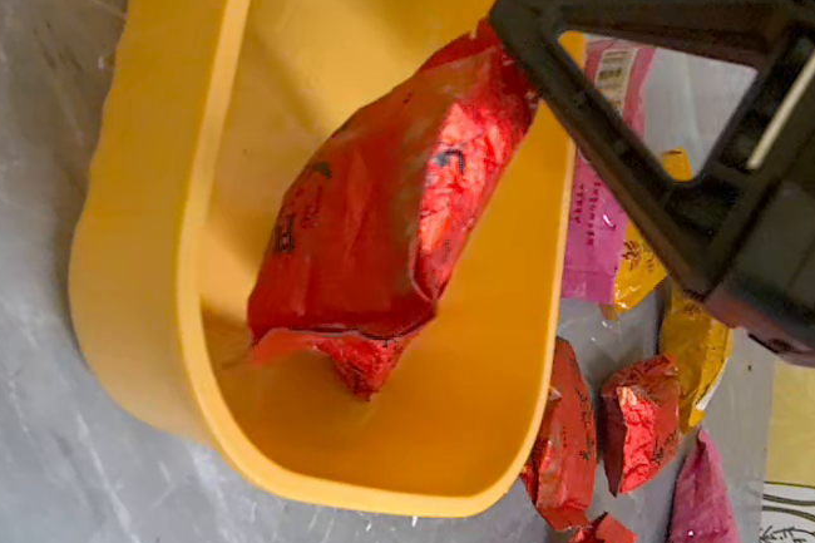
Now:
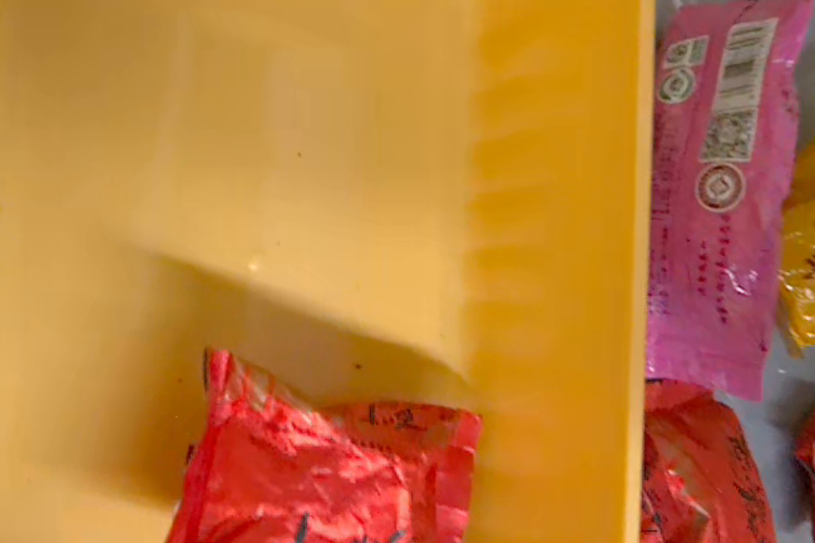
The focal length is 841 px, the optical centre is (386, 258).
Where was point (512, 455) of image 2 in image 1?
[454, 290]
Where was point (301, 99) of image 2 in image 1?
out of view
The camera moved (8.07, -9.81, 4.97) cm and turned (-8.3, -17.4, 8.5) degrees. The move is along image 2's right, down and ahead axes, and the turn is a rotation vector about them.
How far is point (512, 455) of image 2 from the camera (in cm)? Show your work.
In image 1: (454, 290)
Lens distortion: small, but non-square pixels can throw off triangulation
Estimated depth ≈ 24.4 cm
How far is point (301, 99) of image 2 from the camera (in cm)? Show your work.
In image 1: out of view, so can't triangulate
Estimated depth ≈ 23.5 cm
